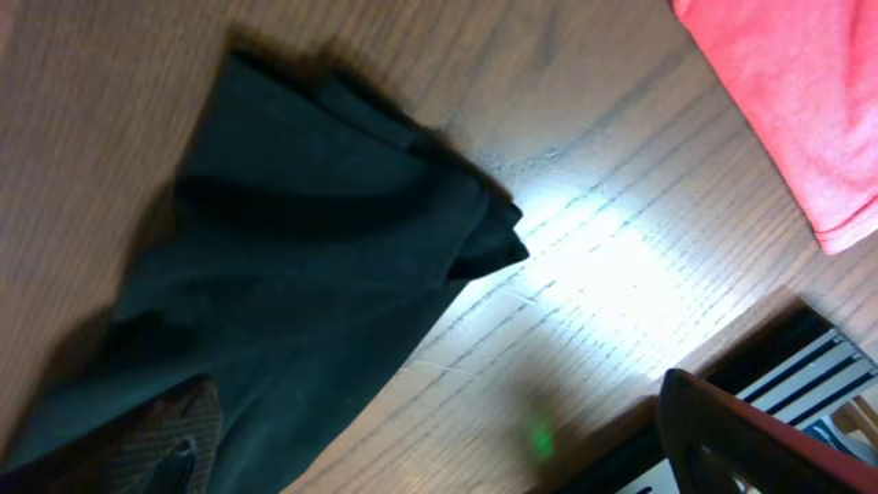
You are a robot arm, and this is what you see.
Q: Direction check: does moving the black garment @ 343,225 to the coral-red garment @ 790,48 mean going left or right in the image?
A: Right
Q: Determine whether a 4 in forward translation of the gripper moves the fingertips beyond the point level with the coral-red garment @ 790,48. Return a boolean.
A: False
